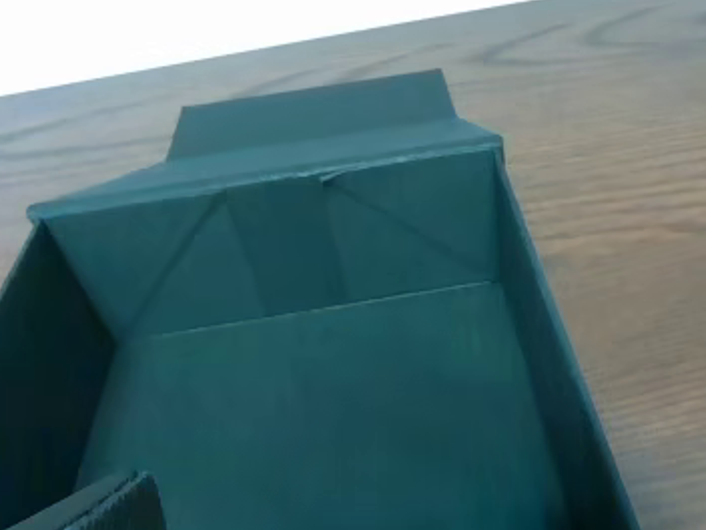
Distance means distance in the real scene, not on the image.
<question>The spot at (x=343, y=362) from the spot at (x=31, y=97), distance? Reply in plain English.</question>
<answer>The direct distance between the spot at (x=343, y=362) and the spot at (x=31, y=97) works out to 42.8cm.</answer>
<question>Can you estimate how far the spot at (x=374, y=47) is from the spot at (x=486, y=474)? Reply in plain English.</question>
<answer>As the crow flies, the spot at (x=486, y=474) to the spot at (x=374, y=47) is 41.3cm.</answer>
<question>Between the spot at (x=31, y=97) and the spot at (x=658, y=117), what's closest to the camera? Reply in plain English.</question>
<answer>In the depth comparison of the spot at (x=31, y=97) and the spot at (x=658, y=117), the closer one is the spot at (x=658, y=117).</answer>
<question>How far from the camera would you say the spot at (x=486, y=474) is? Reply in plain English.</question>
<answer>In camera coordinates, the spot at (x=486, y=474) has a depth of 24.4cm.</answer>
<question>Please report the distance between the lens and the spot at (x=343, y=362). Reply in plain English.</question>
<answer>Seen from the camera, the spot at (x=343, y=362) lies at a depth of 30.0cm.</answer>
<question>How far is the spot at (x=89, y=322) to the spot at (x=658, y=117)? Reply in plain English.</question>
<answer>The spot at (x=658, y=117) lies at a distance from the spot at (x=89, y=322) of about 35.4cm.</answer>
